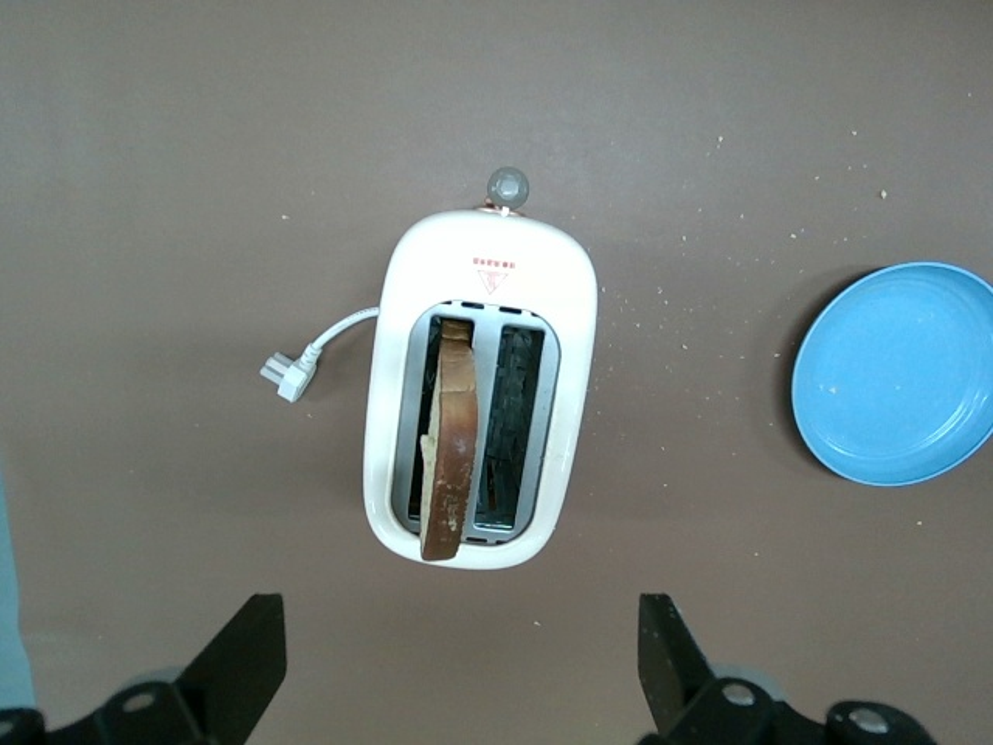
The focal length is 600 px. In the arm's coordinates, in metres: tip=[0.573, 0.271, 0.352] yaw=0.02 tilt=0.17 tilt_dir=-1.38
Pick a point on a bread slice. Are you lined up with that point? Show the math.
Bread slice: pixel (446, 446)
Spot straight below the gripper: (471, 444)
Error right in the picture ≈ -0.012 m
Error up in the picture ≈ 0.000 m
Picture right, in the arm's axes = (cos(yaw), sin(yaw)) = (cos(0.02), sin(0.02)) = (1.000, 0.020)
Picture up, in the arm's axes = (-sin(yaw), cos(yaw)) = (-0.020, 1.000)
Move = error right × picture right + error up × picture up = -0.012 × (1.000, 0.020) + 0.000 × (-0.020, 1.000) = (-0.012, 0.000) m
Target = tip + move = (0.573, 0.271) + (-0.012, 0.000) = (0.561, 0.271) m
Distance to move = √((-0.012)² + 0.000²) = 0.012 m
Lined up (within 0.02 m)? 0.012 < 0.02, so yes
